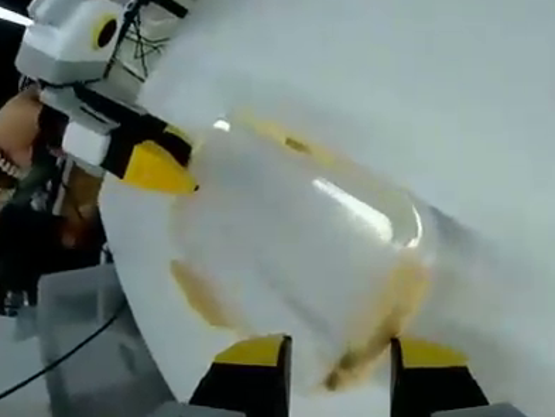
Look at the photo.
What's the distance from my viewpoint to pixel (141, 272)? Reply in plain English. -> The picture puts pixel (141, 272) at a depth of 41.6cm.
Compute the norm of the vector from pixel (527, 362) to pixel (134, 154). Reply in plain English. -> The estimated distance from pixel (134, 154) to pixel (527, 362) is 25.6cm.
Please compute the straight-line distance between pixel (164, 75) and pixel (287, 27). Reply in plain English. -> The segment joining pixel (164, 75) and pixel (287, 27) has a length of 36.1cm.
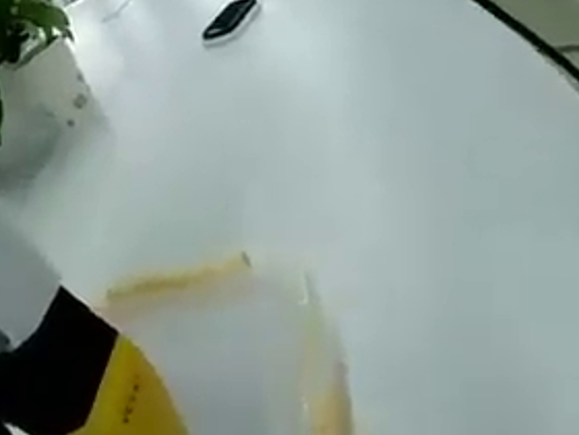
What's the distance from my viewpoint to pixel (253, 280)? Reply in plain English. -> The picture puts pixel (253, 280) at a depth of 25.0cm.
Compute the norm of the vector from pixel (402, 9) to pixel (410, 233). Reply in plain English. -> The estimated distance from pixel (410, 233) to pixel (402, 9) is 32.0cm.
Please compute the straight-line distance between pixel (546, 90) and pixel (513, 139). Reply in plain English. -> The segment joining pixel (546, 90) and pixel (513, 139) has a length of 7.5cm.
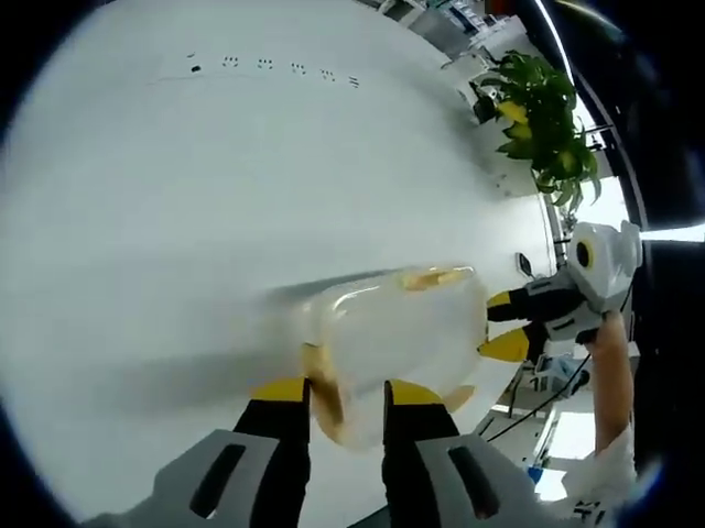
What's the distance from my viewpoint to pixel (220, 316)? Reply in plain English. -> The picture puts pixel (220, 316) at a depth of 14.7cm.
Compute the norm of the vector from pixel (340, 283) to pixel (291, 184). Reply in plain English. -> The estimated distance from pixel (291, 184) to pixel (340, 283) is 9.7cm.
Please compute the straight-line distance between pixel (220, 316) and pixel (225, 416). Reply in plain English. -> The segment joining pixel (220, 316) and pixel (225, 416) has a length of 8.0cm.
